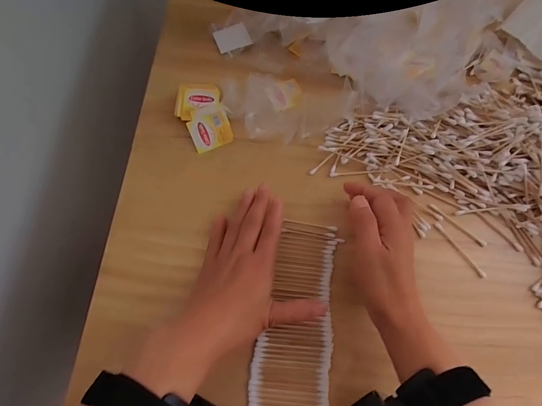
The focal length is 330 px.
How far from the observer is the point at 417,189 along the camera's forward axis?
36.4 centimetres

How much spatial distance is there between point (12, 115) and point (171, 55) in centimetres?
20.3

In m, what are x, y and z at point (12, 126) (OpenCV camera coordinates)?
(-0.311, -0.092, 0.414)

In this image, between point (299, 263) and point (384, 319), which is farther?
point (299, 263)

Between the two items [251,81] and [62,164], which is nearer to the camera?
[251,81]

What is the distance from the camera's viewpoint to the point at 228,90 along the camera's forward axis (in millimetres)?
389

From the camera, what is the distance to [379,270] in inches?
10.22

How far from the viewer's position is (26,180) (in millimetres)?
451

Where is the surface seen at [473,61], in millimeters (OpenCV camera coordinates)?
(271, -189, 427)

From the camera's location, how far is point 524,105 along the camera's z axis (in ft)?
1.310

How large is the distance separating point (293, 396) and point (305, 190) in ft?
0.657

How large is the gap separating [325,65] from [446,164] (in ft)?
0.640

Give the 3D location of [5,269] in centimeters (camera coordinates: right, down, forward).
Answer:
(-33.1, 8.3, 42.9)

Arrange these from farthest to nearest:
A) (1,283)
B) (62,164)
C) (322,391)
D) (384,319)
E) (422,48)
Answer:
(62,164) > (1,283) > (422,48) > (322,391) > (384,319)

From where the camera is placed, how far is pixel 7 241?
0.424 metres

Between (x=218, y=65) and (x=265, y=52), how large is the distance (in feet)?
0.203

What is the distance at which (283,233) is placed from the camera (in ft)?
1.107

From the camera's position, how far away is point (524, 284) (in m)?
0.335

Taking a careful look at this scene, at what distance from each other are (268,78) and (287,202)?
162mm

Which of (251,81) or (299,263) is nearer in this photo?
(299,263)

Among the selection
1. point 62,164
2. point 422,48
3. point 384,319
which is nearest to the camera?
point 384,319

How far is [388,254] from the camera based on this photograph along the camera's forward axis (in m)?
0.261

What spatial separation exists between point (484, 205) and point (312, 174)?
0.194 meters
